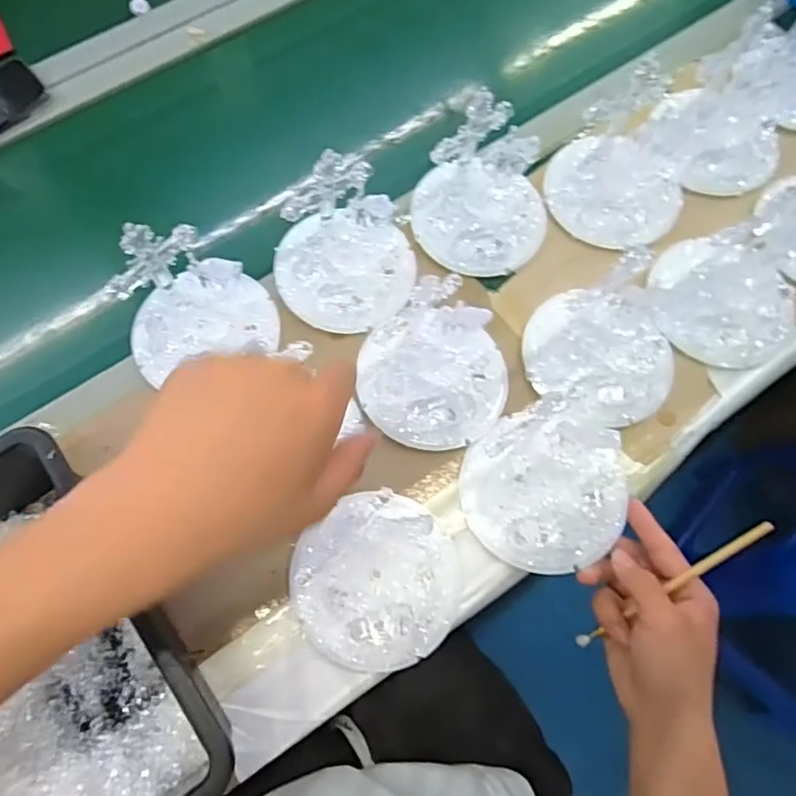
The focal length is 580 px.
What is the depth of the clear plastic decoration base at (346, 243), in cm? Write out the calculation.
Edges: (346, 154), (346, 335)
Real span ≈ 15.4 cm
Span in the image = 335 - 154 = 181 px
Distance = focal length × real span / span in the image = 580 × 15.4 / 181 = 49.3 cm
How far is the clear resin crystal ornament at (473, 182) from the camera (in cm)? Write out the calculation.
Edges: (478, 88), (478, 278)
Real span ≈ 17.1 cm
Span in the image = 278 - 88 = 190 px
Distance = focal length × real span / span in the image = 580 × 17.1 / 190 = 52.2 cm
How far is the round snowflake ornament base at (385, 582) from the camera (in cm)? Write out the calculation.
Edges: (375, 491), (375, 674)
Real span ≈ 14.1 cm
Span in the image = 674 - 491 = 183 px
Distance = focal length × real span / span in the image = 580 × 14.1 / 183 = 44.7 cm
